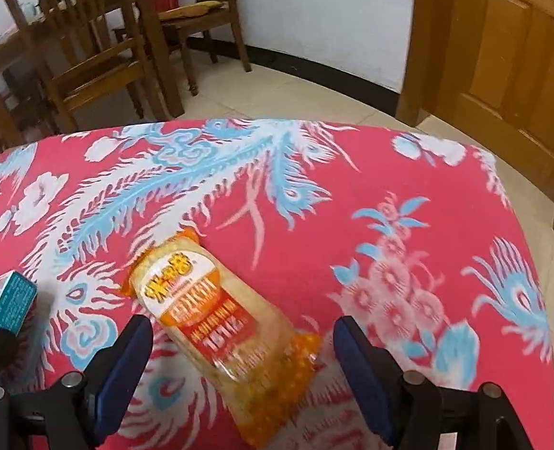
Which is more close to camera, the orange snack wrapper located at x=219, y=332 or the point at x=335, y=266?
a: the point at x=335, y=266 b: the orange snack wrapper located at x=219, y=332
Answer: b
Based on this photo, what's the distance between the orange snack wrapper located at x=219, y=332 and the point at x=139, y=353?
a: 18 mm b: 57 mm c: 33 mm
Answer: c
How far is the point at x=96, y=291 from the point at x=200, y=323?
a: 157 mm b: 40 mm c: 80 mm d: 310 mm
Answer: c
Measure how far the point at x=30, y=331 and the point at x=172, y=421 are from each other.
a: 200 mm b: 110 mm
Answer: b
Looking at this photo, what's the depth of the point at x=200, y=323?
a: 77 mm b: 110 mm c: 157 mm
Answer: b
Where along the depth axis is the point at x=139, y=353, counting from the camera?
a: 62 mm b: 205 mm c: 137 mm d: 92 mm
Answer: d
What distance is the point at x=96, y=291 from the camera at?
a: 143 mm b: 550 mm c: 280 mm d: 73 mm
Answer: a
